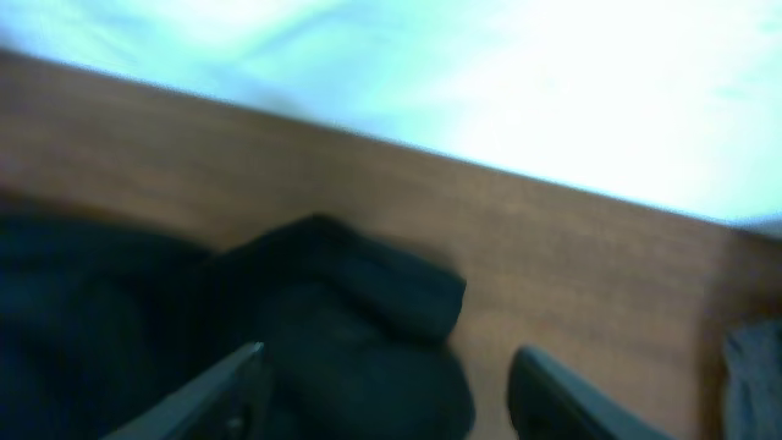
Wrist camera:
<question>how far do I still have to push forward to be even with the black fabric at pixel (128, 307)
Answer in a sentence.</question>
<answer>The forward distance from the fingertips along the approach axis to the black fabric at pixel (128, 307) is 167 millimetres.</answer>
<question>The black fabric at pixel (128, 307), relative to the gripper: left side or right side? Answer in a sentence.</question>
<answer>To line up with the black fabric at pixel (128, 307), the gripper must shift left.</answer>
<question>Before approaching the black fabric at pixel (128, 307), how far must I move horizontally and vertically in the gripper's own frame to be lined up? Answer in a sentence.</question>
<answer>In the gripper's own frame, pointing the fingers straight at the black fabric at pixel (128, 307) calls for a shift of 194 millimetres to the left and 111 millimetres down.</answer>
